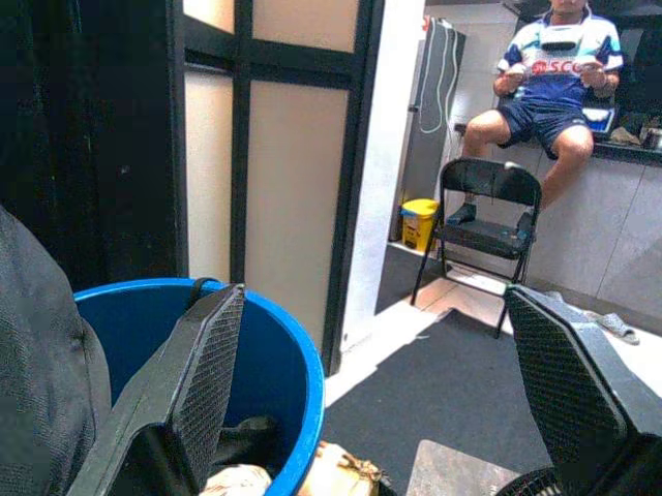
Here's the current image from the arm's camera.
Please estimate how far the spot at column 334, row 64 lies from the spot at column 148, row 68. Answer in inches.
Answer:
Roughly 24.7in
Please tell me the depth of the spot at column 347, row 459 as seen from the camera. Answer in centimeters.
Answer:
Roughly 52.1cm
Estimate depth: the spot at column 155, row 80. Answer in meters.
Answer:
Roughly 0.438m
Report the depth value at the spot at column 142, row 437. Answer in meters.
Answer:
Roughly 0.065m
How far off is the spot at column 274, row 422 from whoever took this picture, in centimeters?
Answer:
Roughly 38.1cm
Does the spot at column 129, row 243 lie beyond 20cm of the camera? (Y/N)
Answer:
Y
